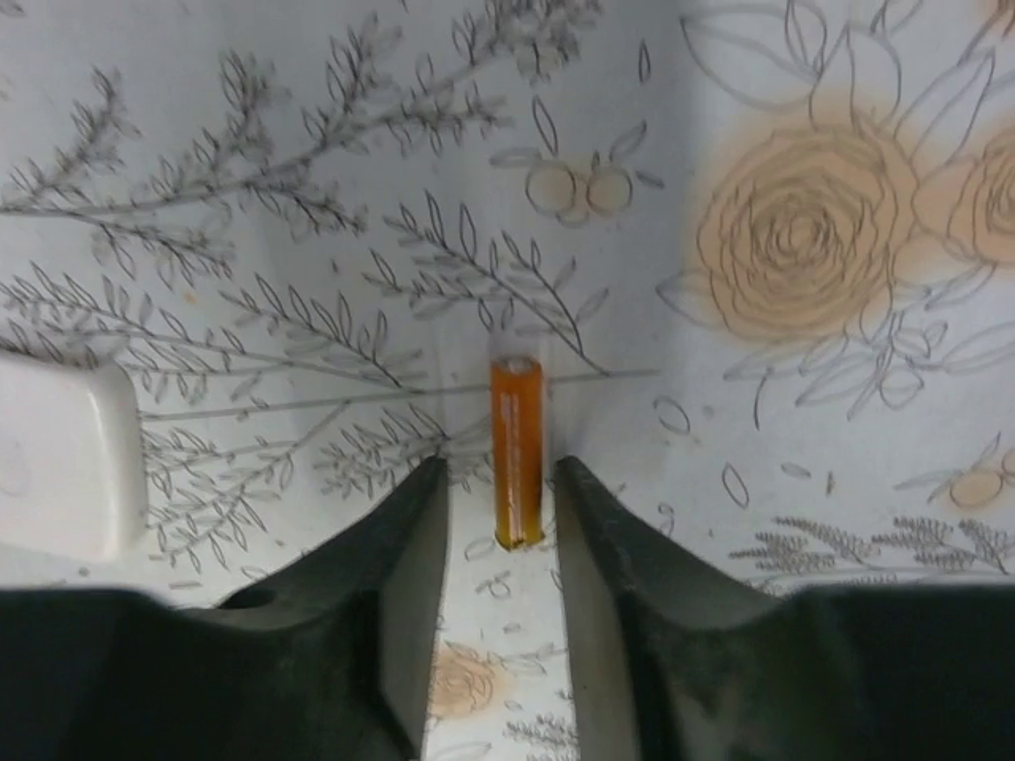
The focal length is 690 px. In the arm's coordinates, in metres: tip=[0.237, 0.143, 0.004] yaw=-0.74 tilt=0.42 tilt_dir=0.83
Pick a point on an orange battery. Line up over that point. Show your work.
Orange battery: at (514, 371)
Going straight down, the gripper lands at: (500, 472)
Offset right in the picture ≈ 0.003 m
Offset up in the picture ≈ 0.025 m
Picture right, in the arm's axes = (cos(yaw), sin(yaw)) = (cos(-0.74), sin(-0.74)) = (0.738, -0.674)
Picture up, in the arm's axes = (-sin(yaw), cos(yaw)) = (0.674, 0.738)
Move = offset right · picture right + offset up · picture up = 0.003 · (0.738, -0.674) + 0.025 · (0.674, 0.738) = (0.019, 0.016) m
Goal = tip + move = (0.237, 0.143) + (0.019, 0.016) = (0.256, 0.159) m
Distance to move = √(0.019² + 0.016²) = 0.025 m
Lined up already (within 0.02 m)? 0.025 ≥ 0.02, so no
